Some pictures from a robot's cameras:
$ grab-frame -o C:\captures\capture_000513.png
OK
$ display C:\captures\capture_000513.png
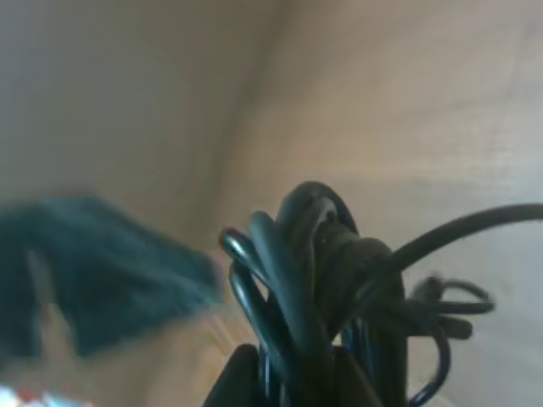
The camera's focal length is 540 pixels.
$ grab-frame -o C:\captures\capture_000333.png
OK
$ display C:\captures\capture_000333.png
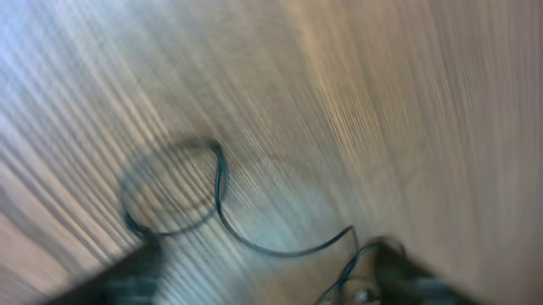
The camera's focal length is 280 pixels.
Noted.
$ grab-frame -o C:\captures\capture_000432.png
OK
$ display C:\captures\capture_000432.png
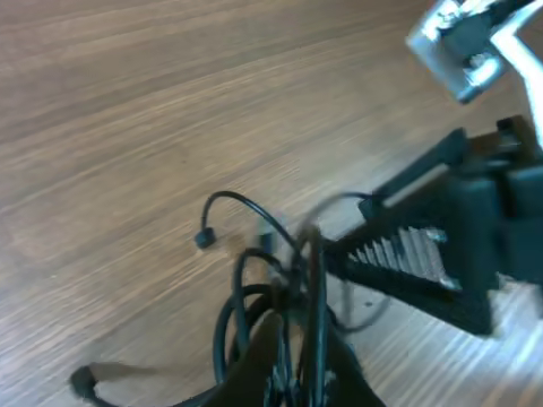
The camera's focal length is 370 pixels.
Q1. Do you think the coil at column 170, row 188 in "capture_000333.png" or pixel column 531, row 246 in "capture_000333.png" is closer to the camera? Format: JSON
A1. {"estimate": "coil at column 170, row 188 in \"capture_000333.png\""}

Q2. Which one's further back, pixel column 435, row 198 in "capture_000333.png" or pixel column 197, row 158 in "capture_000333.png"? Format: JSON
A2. {"estimate": "pixel column 435, row 198 in \"capture_000333.png\""}

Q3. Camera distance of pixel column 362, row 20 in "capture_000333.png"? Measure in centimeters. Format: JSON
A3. {"estimate_cm": 23.4}

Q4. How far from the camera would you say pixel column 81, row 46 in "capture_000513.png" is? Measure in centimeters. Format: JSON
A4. {"estimate_cm": 80.9}

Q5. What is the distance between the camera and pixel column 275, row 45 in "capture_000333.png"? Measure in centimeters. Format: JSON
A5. {"estimate_cm": 21.4}

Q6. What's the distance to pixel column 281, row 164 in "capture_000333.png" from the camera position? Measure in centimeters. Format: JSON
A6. {"estimate_cm": 24.9}

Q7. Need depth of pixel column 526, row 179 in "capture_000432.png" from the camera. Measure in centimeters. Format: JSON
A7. {"estimate_cm": 11.5}

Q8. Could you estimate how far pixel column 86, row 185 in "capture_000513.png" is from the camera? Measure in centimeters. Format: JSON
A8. {"estimate_cm": 81.7}

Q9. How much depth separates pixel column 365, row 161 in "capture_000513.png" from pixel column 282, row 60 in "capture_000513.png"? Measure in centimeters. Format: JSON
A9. {"estimate_cm": 30.6}

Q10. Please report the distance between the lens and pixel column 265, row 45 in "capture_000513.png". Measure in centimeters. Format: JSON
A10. {"estimate_cm": 86.0}

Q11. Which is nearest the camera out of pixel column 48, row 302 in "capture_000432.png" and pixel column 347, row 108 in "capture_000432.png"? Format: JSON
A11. {"estimate": "pixel column 48, row 302 in \"capture_000432.png\""}

